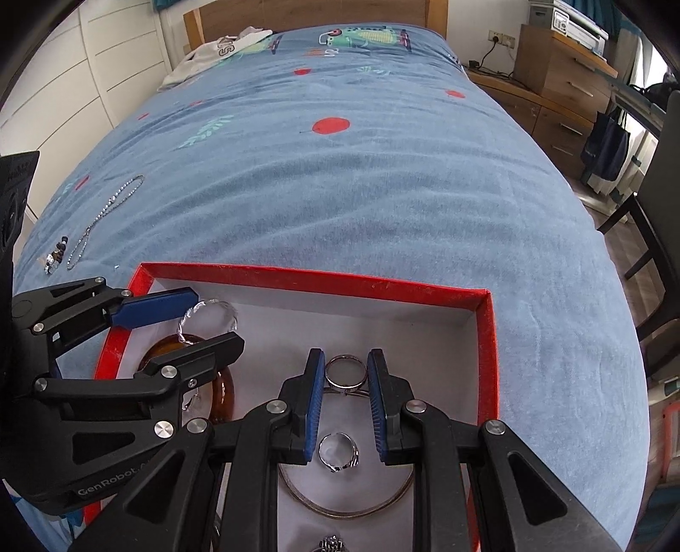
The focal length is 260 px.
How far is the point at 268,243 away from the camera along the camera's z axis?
169 mm

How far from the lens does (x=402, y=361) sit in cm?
12.0

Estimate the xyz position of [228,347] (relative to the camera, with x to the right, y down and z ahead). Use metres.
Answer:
(-0.058, 0.029, 0.117)

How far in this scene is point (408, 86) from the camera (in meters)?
0.37

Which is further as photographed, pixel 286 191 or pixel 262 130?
pixel 262 130

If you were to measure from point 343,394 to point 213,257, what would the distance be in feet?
0.42

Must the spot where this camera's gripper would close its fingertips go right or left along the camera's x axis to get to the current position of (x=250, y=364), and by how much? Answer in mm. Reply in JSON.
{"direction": "left", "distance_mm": 52}

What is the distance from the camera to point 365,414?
0.366ft

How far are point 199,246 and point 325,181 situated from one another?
0.11m

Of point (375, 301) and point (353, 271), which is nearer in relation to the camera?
point (375, 301)

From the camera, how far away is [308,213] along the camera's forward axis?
17.9 centimetres

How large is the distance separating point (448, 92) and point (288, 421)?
554 millimetres

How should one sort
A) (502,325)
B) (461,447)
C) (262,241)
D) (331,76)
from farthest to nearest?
1. (331,76)
2. (262,241)
3. (502,325)
4. (461,447)

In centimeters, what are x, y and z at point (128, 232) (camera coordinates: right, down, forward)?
(-21.9, -5.7, 19.1)

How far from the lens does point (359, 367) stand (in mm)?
123

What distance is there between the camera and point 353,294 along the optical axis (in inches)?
4.59

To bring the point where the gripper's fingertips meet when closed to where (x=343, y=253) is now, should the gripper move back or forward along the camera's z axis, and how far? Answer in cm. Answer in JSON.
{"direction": "forward", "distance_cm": 2.9}

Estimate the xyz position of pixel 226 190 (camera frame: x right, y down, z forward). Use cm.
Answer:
(-10.7, -8.8, 20.4)

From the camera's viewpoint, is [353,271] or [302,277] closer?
[302,277]

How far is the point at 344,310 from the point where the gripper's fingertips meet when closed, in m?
0.03

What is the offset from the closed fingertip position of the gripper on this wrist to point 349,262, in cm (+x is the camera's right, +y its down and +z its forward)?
(0.1, -5.2, 2.6)

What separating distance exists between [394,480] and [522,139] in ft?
1.44

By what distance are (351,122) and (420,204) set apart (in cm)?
17.1

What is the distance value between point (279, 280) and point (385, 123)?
0.25 m

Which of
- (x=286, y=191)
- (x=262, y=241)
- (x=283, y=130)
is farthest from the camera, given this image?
(x=283, y=130)

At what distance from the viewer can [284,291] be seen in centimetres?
12.5

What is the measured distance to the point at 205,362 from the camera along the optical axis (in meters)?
0.10
